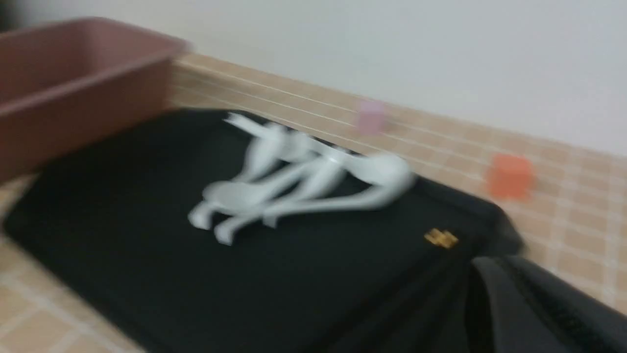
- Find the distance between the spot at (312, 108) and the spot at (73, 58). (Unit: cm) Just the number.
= 35.3
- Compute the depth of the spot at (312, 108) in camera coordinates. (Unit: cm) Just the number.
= 63.1
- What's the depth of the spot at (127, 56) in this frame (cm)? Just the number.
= 63.4
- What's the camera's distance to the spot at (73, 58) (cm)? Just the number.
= 64.4
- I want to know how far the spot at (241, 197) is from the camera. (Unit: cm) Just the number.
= 43.4
